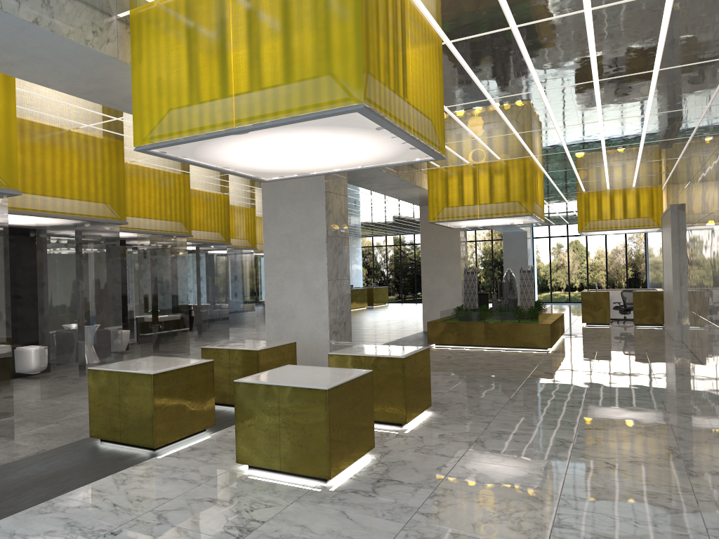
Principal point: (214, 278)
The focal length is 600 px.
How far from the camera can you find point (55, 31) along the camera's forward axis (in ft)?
23.0

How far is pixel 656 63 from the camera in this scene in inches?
404

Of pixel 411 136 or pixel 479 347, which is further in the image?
pixel 479 347

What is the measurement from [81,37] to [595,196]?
26.4 m

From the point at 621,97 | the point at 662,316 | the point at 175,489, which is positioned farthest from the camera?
the point at 662,316

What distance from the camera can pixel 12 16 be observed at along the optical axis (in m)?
6.52

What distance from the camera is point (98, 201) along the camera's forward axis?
13961 mm

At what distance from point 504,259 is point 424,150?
40.6m

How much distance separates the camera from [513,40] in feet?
29.3

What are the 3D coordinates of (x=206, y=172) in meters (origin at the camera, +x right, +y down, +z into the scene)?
(-0.24, -3.42, 19.24)

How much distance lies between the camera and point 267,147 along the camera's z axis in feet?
25.6

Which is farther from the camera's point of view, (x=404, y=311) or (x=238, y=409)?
(x=404, y=311)

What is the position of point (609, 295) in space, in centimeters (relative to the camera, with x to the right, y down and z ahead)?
(1899, 79, 2875)

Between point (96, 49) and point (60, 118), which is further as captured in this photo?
point (60, 118)

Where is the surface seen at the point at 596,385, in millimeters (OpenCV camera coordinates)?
(8054, 2257, 12629)

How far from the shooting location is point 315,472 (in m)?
7.00

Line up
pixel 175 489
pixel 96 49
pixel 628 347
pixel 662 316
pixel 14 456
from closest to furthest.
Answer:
pixel 175 489
pixel 96 49
pixel 14 456
pixel 628 347
pixel 662 316

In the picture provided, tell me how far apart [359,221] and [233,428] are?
98.8 feet

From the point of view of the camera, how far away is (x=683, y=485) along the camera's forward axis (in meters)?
6.72

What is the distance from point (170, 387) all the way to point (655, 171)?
2142 centimetres

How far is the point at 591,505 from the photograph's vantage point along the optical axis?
620 centimetres

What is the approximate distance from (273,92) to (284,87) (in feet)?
0.47

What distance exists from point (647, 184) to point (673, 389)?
53.4ft
